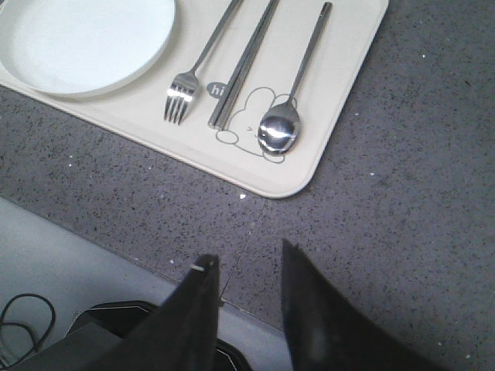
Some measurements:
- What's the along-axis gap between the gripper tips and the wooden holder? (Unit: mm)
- No wooden holder in view, so I can't say.
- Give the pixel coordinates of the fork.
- (189, 78)
